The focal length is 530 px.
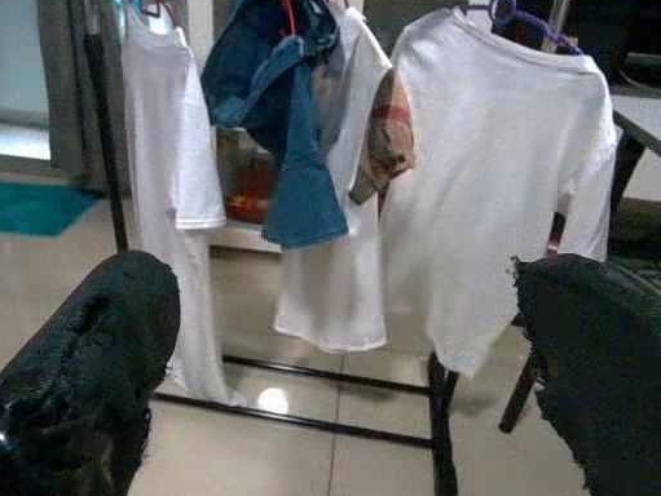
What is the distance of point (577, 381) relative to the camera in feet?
0.28

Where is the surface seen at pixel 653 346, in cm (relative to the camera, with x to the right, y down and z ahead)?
(4.2, 1.3, 7.0)

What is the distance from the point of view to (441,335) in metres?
0.93

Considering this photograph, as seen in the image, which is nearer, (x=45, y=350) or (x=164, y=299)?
(x=45, y=350)

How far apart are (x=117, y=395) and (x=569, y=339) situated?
70mm

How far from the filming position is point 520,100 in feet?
2.38

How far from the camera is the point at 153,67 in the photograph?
2.539 ft

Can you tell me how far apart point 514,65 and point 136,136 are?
0.62m

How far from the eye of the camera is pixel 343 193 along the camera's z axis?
72.8cm

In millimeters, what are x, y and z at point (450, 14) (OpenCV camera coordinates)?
(179, -349, 771)

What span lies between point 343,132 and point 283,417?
0.64 m

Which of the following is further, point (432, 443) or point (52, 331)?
point (432, 443)

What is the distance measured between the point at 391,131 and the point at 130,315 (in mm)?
585

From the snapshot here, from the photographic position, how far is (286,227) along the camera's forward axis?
2.370ft

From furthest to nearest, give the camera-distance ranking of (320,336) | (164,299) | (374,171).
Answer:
1. (320,336)
2. (374,171)
3. (164,299)

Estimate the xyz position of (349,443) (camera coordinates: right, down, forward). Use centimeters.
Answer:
(3.8, 38.9, 105.7)

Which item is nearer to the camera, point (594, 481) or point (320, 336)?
point (594, 481)

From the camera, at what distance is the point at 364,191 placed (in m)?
0.72

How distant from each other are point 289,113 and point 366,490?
695 millimetres

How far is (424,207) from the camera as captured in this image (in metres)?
0.87

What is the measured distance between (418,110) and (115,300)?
80.6cm

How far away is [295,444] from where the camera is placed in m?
1.04

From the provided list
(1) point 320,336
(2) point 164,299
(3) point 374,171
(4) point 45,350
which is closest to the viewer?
(4) point 45,350
